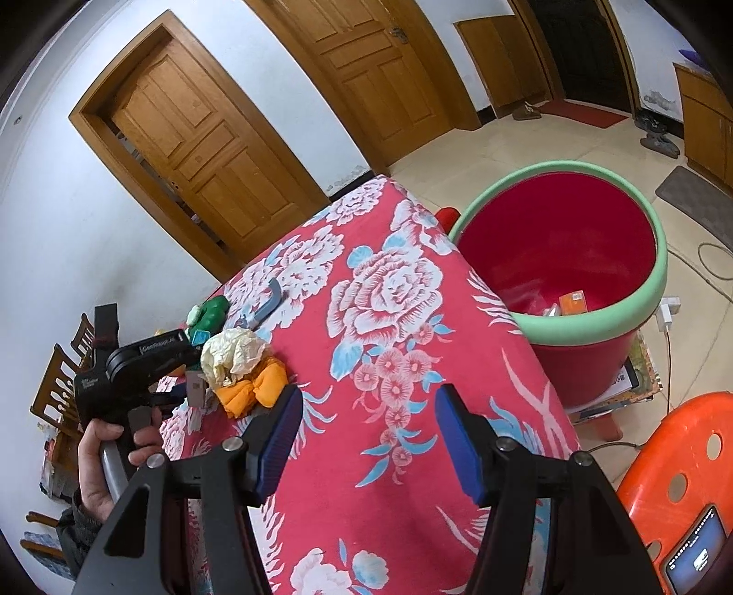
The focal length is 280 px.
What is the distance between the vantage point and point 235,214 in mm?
1878

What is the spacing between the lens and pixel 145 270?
1.562 m

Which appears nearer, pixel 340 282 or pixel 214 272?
pixel 340 282

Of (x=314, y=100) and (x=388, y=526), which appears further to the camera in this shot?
(x=314, y=100)

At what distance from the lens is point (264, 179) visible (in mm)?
1736

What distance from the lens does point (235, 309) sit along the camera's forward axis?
402mm

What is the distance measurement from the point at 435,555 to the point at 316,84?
1.949 m

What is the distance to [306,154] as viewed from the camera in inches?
60.25

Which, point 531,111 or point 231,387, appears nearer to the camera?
point 231,387

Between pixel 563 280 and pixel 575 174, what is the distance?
7.23 inches

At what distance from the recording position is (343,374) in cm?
21.2

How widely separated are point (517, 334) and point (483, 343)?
2.3 cm

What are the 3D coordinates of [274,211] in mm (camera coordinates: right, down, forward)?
(-701, -804, 1929)

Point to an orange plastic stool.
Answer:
[677, 462]

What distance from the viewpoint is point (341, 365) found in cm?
21.9

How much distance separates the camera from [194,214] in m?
1.819

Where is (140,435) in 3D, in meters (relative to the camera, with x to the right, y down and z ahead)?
(-0.186, 0.096, 0.159)

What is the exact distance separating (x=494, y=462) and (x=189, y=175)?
7.526 feet
